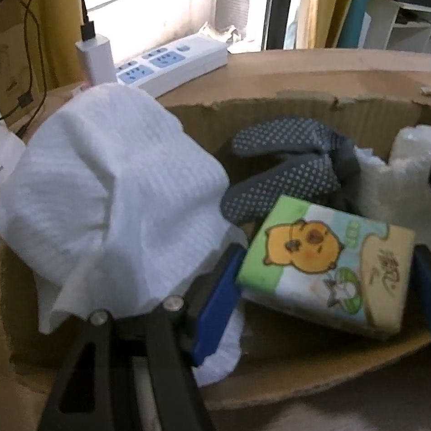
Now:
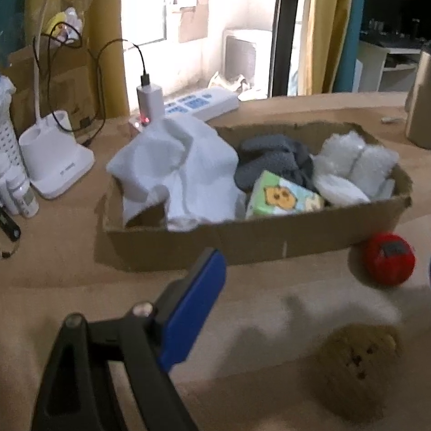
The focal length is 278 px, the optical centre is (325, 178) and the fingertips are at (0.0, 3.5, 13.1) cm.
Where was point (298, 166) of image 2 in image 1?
[340, 183]
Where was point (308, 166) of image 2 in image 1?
[354, 180]
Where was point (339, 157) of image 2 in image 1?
[424, 164]
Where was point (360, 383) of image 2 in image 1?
out of view
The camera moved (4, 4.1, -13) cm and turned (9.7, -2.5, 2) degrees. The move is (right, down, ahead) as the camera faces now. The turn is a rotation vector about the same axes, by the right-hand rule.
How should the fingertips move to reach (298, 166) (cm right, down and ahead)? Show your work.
Same point in image 1: (340, 183)
Lens distortion: small
Without the rotation = (340, 183) rotated by (-9.7, 2.5, -2) degrees = (354, 230)
Parallax in y = 230 - 166 = 64 px
Pixels from centre = 230 - 178 = 52 px
Depth = (focal length · move down - pixels from centre · move ahead) / parallax = (278 · 4.1 - 52 · (-13)) / 64 = (1139.8 - (-676)) / 64 = 1815.8 / 64 = 28.4 cm
Right of the camera = (x - centre x) · depth / focal length = (298 - 325) · 28.4 / 278 = -2.8 cm
Down from the camera = (y - centre y) · depth / focal length = (166 - 178) · 28.4 / 278 = -1.2 cm
Offset = (right, down, depth) - fingertips = (-2.8, -1.2, 28.4) - (0.0, 3.5, 13.1) = (-2.8, -4.7, 15.3) cm
Between the fingers? no
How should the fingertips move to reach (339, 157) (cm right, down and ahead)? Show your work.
Same point in image 1: (424, 164)
Lens distortion: small
Without the rotation = (424, 164) rotated by (-9.7, 2.5, -2) degrees = (439, 208)
Parallax in x = 439 - 339 = 100 px
Pixels from centre = 439 - 325 = 114 px
Depth = (focal length · move right - pixels from centre · move ahead) / parallax = (278 · 4 - 114 · (-13)) / 100 = (1112 - (-1482)) / 100 = 2594 / 100 = 25.9 cm
Right of the camera = (x - centre x) · depth / focal length = (339 - 325) · 25.9 / 278 = 1.3 cm
Down from the camera = (y - centre y) · depth / focal length = (157 - 178) · 25.9 / 278 = -2.0 cm
Offset = (right, down, depth) - fingertips = (1.3, -2.0, 25.9) - (0.0, 3.5, 13.1) = (1.3, -5.5, 12.8) cm
Between the fingers? no
